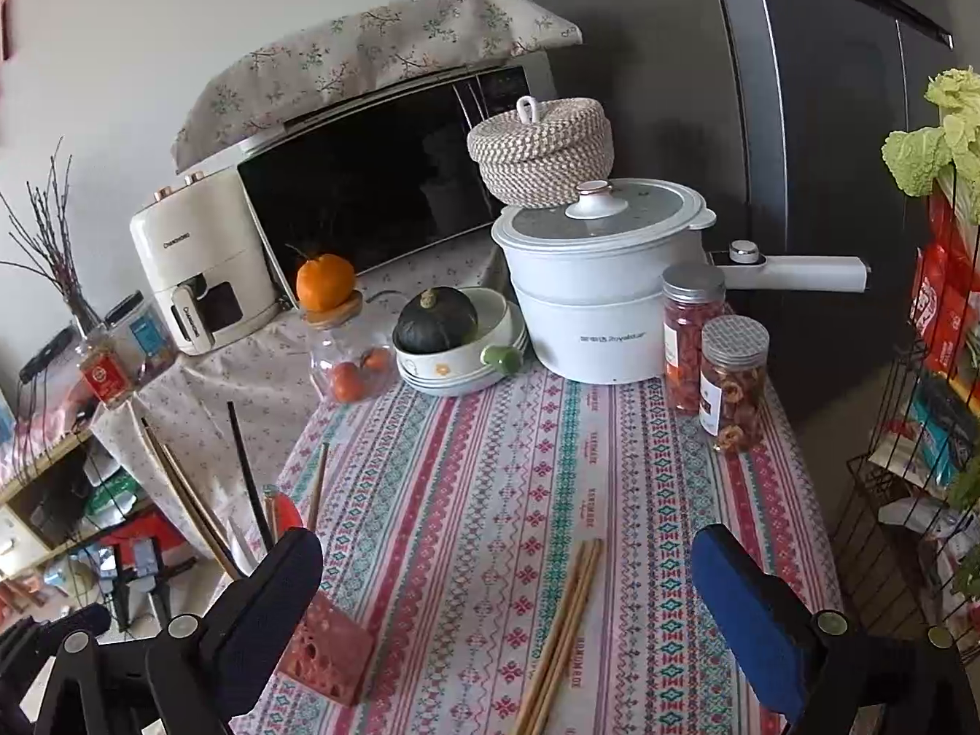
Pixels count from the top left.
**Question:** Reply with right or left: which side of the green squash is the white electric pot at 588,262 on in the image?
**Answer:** right

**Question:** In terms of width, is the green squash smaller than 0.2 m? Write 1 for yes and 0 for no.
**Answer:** 1

